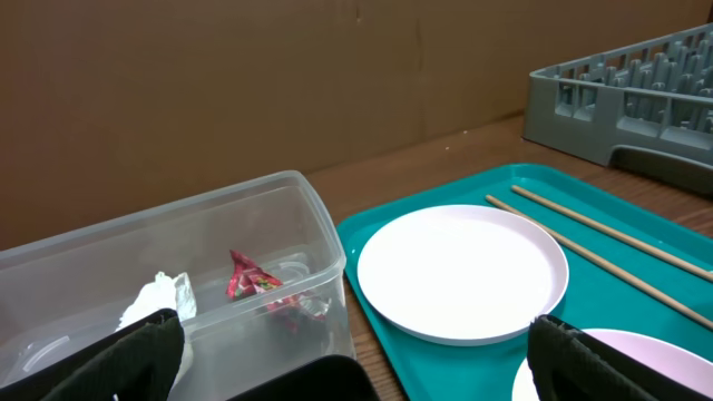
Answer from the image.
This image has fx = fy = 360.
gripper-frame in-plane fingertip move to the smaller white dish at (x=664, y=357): right: 17.2 cm, down: 9.3 cm
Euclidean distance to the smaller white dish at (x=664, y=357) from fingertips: 20.8 cm
